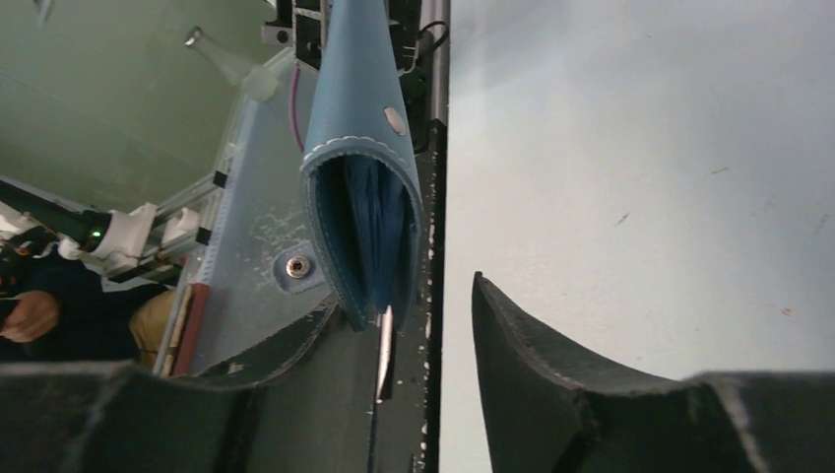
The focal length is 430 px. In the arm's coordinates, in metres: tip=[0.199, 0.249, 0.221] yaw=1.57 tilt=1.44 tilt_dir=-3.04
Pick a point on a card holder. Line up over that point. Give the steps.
Card holder: pixel (354, 118)
Spot straight below the gripper: (594, 378)
Error right in the image ≈ 0.037 m (as if seen from straight overhead; perspective puts the point's pixel left of the landing spot)
Error up in the image ≈ 0.000 m
Image right, in the arm's axes = (cos(yaw), sin(yaw)) = (cos(1.57), sin(1.57)) = (0.001, 1.000)
Image up, in the arm's axes = (-sin(yaw), cos(yaw)) = (-1.000, 0.001)
Move = error right × image right + error up × image up = 0.037 × (0.001, 1.000) + 0.000 × (-1.000, 0.001) = (0.000, 0.037) m
New position = tip + move = (0.199, 0.249) + (0.000, 0.037) = (0.199, 0.286) m
Distance to move = √(0.000² + 0.037²) = 0.037 m
Lined up to begin with (within 0.02 m)? 0.037 ≥ 0.02, so no
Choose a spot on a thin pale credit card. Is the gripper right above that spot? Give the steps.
Thin pale credit card: pixel (384, 347)
Spot straight below the gripper: (594, 378)
Error right in the image ≈ -0.197 m
Error up in the image ≈ 0.053 m
Image right, in the arm's axes = (cos(yaw), sin(yaw)) = (cos(1.57), sin(1.57)) = (0.001, 1.000)
Image up, in the arm's axes = (-sin(yaw), cos(yaw)) = (-1.000, 0.001)
Move = error right × image right + error up × image up = -0.197 × (0.001, 1.000) + 0.053 × (-1.000, 0.001) = (-0.053, -0.197) m
New position = tip + move = (0.199, 0.249) + (-0.053, -0.197) = (0.146, 0.052) m
Distance to move = √((-0.053)² + (-0.197)²) = 0.204 m
Lined up (within 0.02 m)? 0.204 ≥ 0.02, so no
